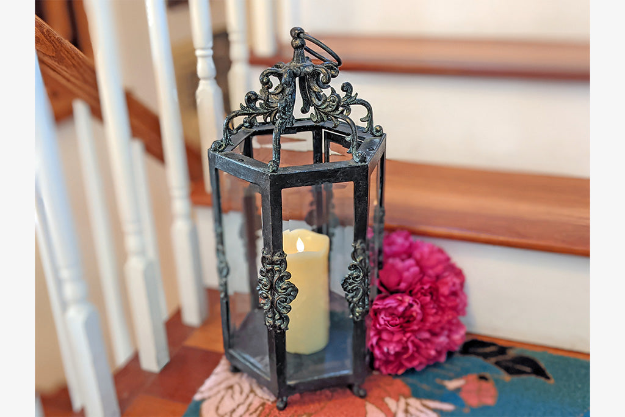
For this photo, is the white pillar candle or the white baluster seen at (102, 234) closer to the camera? The white pillar candle
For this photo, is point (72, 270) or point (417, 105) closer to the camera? Point (72, 270)
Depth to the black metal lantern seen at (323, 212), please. About 93 cm
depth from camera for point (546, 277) About 103 cm
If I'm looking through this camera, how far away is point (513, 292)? About 106 cm
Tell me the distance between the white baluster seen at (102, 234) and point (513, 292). About 76 cm
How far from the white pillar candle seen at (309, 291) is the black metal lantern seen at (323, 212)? About 10 cm
